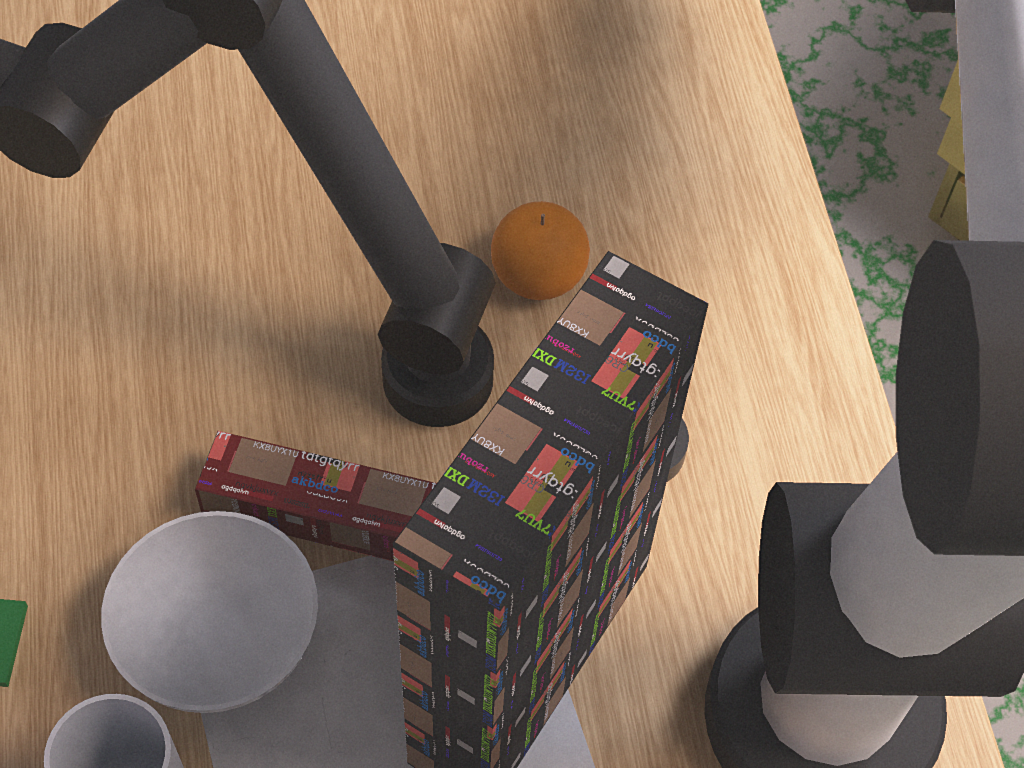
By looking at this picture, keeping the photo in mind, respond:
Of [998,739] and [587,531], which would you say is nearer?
[587,531]

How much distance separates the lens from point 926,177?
2.394 metres

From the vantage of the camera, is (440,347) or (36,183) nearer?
(440,347)

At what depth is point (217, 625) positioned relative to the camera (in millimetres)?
1082

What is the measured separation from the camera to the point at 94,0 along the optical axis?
4.435ft

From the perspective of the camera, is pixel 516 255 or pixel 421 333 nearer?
pixel 421 333

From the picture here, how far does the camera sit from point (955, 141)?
6.735ft

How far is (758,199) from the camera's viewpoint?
1272 mm

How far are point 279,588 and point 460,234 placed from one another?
1.010 ft

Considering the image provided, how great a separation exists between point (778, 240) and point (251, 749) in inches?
20.64

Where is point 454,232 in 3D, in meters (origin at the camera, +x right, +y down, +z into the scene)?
(-0.042, -0.110, 1.248)

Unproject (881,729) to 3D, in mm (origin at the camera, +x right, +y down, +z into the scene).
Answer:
(209, 196, 973)

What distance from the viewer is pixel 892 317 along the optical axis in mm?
2273

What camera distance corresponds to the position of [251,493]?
109.3cm

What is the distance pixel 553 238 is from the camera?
1.172 m

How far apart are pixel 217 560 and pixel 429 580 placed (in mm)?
343

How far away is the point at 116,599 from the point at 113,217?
1.050 ft
